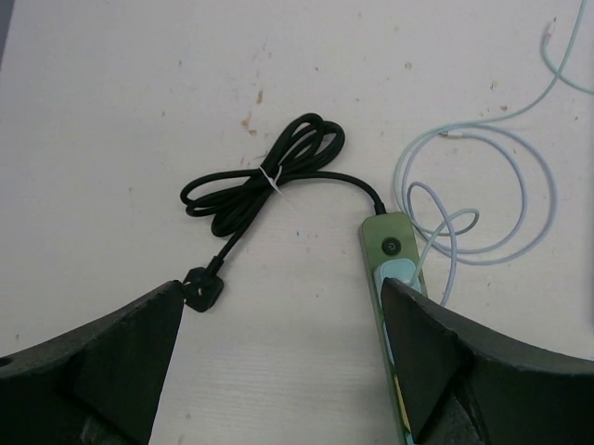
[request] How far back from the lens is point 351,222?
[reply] 35.8 centimeters.
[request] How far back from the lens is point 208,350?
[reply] 34.4 centimeters.
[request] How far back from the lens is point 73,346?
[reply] 8.2 centimeters.
